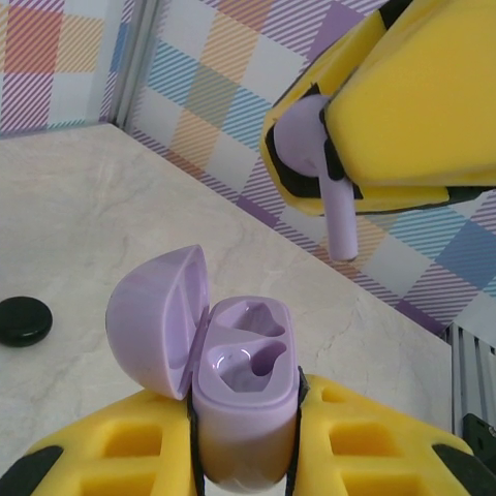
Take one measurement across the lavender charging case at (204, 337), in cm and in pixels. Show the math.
Real size ≈ 4.4 cm
Edge pixels: (145, 262), (292, 450)
Size in pixels = √((292 - 145)² + (450 - 262)²) = 239 px
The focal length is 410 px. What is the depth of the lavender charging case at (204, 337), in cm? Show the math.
Depth = focal length × real size / size in pixels = 410 × 4.4 / 239 = 7.5 cm
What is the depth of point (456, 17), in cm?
6.1
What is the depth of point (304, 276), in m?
0.617
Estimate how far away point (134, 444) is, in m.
0.068
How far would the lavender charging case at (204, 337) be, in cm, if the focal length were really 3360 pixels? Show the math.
Depth = focal length × real size / size in pixels = 3360 × 4.4 / 239 = 61.9 cm
